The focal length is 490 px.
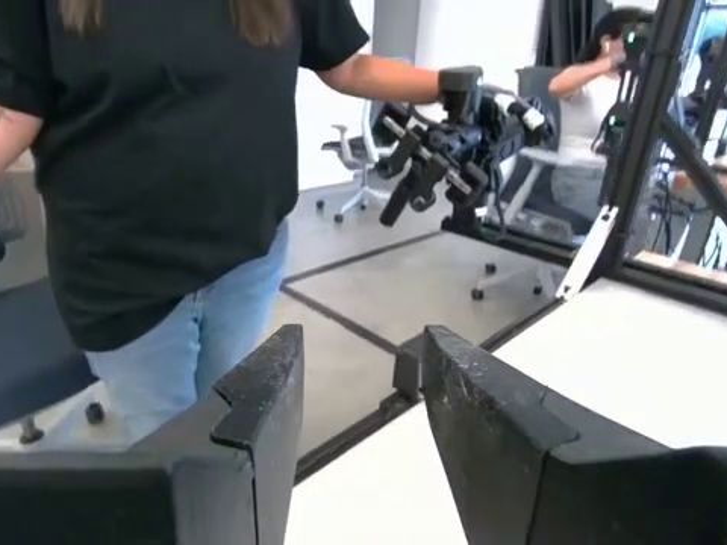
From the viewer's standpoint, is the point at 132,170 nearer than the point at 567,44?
Yes

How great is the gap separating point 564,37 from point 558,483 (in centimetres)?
311.7

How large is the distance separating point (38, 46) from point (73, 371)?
82.2 centimetres

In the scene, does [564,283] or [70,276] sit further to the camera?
[564,283]

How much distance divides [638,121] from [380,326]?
6.614 feet

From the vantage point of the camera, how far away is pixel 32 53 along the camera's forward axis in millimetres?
509

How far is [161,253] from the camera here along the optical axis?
2.183 ft

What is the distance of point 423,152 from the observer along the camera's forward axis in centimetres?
78.0

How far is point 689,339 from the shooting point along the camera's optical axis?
63.0 centimetres

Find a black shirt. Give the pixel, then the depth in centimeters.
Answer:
[165,152], 60.5 centimeters

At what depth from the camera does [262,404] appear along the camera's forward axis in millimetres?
69

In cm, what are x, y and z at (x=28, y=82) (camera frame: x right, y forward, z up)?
(-37.3, 51.8, 21.2)

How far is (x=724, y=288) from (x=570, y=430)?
2.727ft

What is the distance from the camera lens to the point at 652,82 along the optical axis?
0.64m

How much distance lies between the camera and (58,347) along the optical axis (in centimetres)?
111.0

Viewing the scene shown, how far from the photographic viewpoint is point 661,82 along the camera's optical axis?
63.4cm

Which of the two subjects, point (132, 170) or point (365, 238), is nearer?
point (132, 170)

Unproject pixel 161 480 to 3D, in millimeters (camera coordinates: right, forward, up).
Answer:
(-14, 33, -14)
